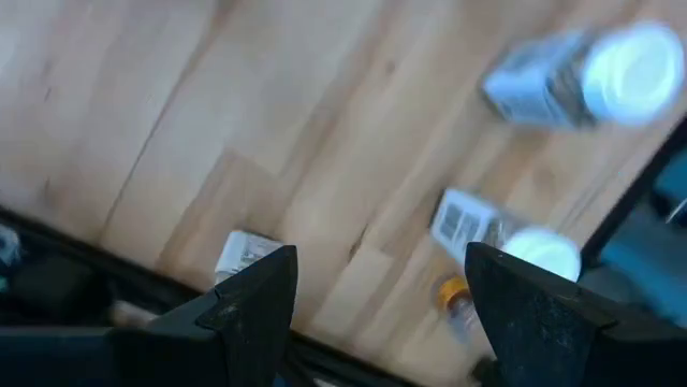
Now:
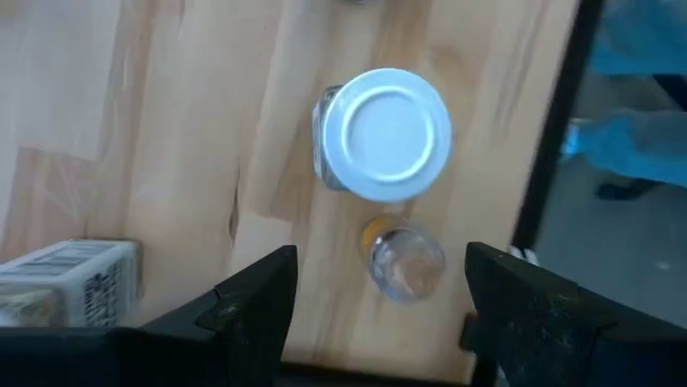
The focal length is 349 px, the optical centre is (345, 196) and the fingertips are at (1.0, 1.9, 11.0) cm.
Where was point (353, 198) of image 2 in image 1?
[445, 255]
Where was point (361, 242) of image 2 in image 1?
[439, 289]
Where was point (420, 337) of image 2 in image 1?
[448, 361]
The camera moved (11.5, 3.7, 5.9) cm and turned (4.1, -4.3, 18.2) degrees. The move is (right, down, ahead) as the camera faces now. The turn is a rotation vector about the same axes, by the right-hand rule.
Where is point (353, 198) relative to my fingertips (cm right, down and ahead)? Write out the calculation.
Same point in image 1: (445, 255)
Lens distortion: small
With the camera's turn undone = (445, 255) rotated by (-4.1, 4.3, -18.2) degrees = (493, 243)
Shift in x = 493 - 353 = 140 px
Pixels from centre = 493 - 345 = 148 px
Depth = (focal length * move right - pixels from centre * move ahead) / shift = (349 * 11.5 - 148 * 5.9) / 140 = (4013.5 - 873.2) / 140 = 3140.3 / 140 = 22.4 cm
Right of the camera = (x - centre x) * depth / focal length = (353 - 345) * 22.4 / 349 = 0.5 cm
Down from the camera = (y - centre y) * depth / focal length = (198 - 196) * 22.4 / 349 = 0.1 cm
From the fingertips = (right, down, depth) - fingertips = (0.5, 0.1, 22.4) - (1.0, 1.9, 11.0) = (-0.5, -1.8, 11.4) cm
Between the fingers? no
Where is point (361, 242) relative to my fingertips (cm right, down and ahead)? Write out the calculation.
Same point in image 1: (439, 289)
Lens distortion: small
With the camera's turn undone = (439, 289) rotated by (-4.1, 4.3, -18.2) degrees = (499, 279)
Shift in x = 499 - 361 = 138 px
Pixels from centre = 499 - 345 = 154 px
Depth = (focal length * move right - pixels from centre * move ahead) / shift = (349 * 11.5 - 154 * 5.9) / 138 = (4013.5 - 908.6) / 138 = 3104.9 / 138 = 22.5 cm
Right of the camera = (x - centre x) * depth / focal length = (361 - 345) * 22.5 / 349 = 1.0 cm
Down from the camera = (y - centre y) * depth / focal length = (242 - 196) * 22.5 / 349 = 3.0 cm
From the fingertips = (right, down, depth) - fingertips = (1.0, 3.0, 22.5) - (1.0, 1.9, 11.0) = (0.0, 1.1, 11.5) cm
Between the fingers? no
